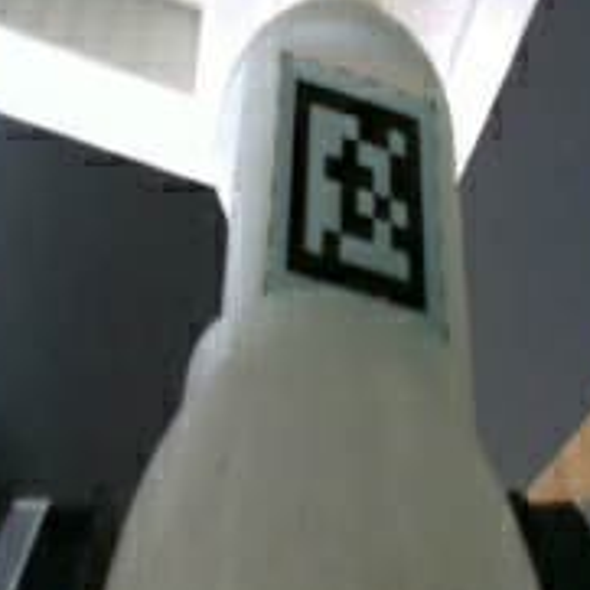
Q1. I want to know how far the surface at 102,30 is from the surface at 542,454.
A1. 0.275 meters

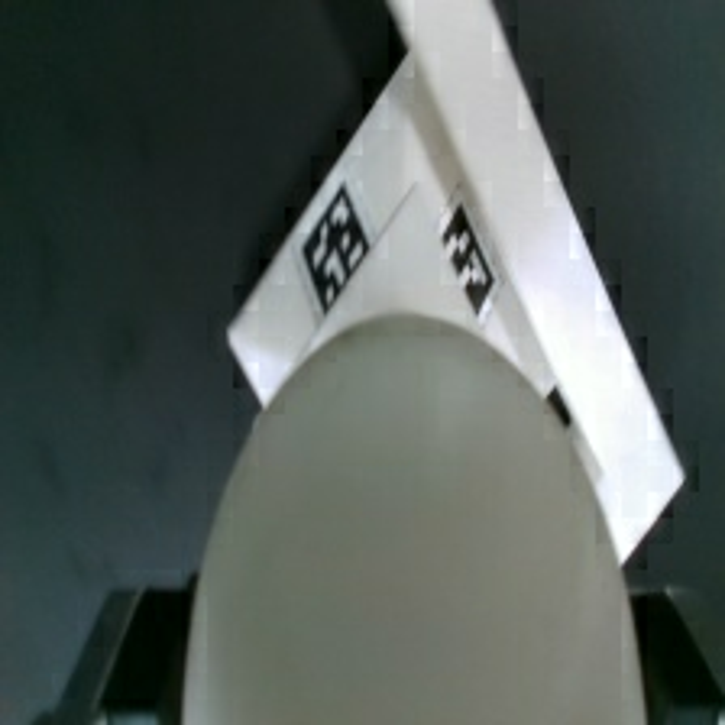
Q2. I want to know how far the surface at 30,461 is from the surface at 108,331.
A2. 0.047 meters

